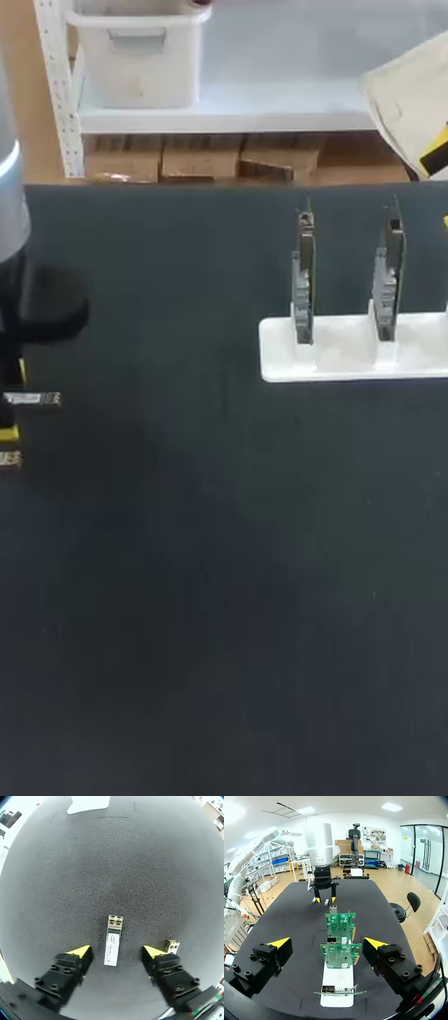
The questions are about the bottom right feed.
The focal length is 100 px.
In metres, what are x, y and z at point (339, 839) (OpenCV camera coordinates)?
(0.170, -2.686, 3.171)

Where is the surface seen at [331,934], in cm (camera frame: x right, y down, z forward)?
(-1.1, 6.8, 24.4)

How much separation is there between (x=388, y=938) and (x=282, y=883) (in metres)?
3.345

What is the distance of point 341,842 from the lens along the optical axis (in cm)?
307.5

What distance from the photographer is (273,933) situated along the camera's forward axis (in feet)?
1.113

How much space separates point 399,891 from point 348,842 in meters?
2.518

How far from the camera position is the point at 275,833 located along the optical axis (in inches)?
11.59

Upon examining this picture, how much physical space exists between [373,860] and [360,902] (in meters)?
3.737

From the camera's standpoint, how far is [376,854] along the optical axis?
3.556m

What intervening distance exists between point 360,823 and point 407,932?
4128 millimetres

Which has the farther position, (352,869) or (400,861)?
(400,861)

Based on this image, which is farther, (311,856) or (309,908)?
(309,908)

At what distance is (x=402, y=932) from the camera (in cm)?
31.0

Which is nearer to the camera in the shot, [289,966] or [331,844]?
[289,966]

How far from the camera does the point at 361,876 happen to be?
2.498 m

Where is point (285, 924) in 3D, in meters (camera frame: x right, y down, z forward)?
(-0.217, 0.073, 0.382)

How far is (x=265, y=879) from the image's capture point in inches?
127.13

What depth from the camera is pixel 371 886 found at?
0.616m

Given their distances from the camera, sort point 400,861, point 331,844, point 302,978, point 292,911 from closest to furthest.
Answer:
point 302,978, point 331,844, point 292,911, point 400,861

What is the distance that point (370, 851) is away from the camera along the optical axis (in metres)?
3.368

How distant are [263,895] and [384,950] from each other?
3.205m

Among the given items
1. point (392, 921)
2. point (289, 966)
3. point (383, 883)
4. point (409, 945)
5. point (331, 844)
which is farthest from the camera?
point (383, 883)

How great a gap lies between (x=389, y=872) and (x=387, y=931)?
11.994ft
